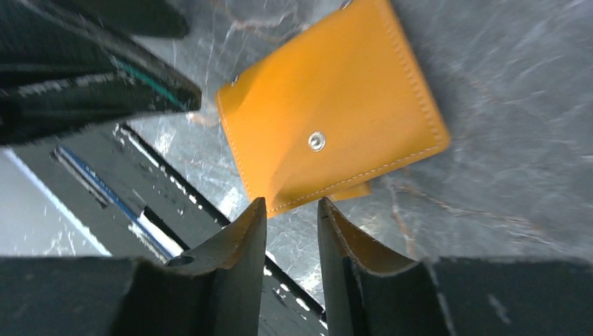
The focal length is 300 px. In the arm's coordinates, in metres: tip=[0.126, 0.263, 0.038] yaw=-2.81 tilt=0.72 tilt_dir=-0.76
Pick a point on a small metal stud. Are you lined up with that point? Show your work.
Small metal stud: pixel (317, 138)
Spot straight below the gripper: (296, 198)
Gap right in the picture ≈ 0.011 m
Gap up in the picture ≈ 0.031 m
Picture right, in the arm's axes = (cos(yaw), sin(yaw)) = (cos(-2.81), sin(-2.81)) = (-0.946, -0.326)
Picture up, in the arm's axes = (-sin(yaw), cos(yaw)) = (0.326, -0.946)
Move = gap right × picture right + gap up × picture up = 0.011 × (-0.946, -0.326) + 0.031 × (0.326, -0.946) = (0.000, -0.033) m
New position = tip + move = (0.126, 0.263) + (0.000, -0.033) = (0.126, 0.230) m
Length of the move = √(0.000² + (-0.033)²) = 0.033 m
Lined up (within 0.02 m)? 0.033 ≥ 0.02, so no
